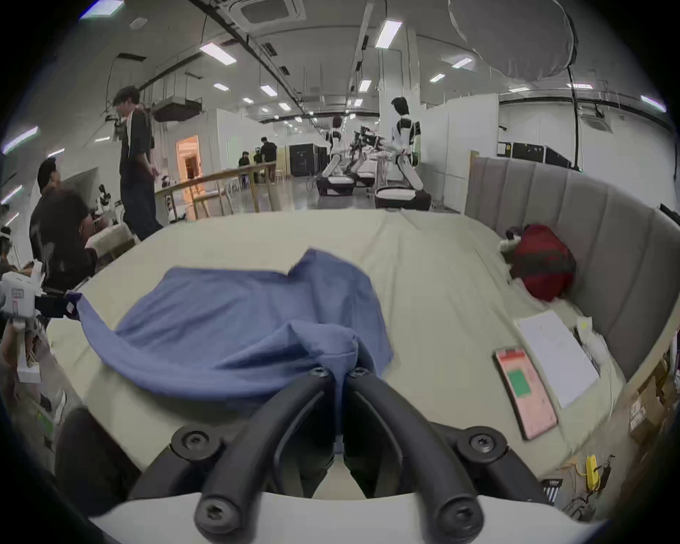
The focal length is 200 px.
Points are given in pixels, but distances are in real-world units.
Between point (227,120) and point (310,257), the distance is 8.03 m.
Between point (387,195) and point (361,188), the distance is 2.36 m.
The actual distance between point (440,350) and point (199,126) is close to 8.34 m.
The distance from the camera to point (361,188) is 4.44 m.
Relative to the camera, point (440,350) sits at a depth of 0.30 m.
In camera coordinates, point (199,126) has a depth of 4.67 m.
Looking at point (310,257) and point (387,195), the camera sits closer to point (310,257).
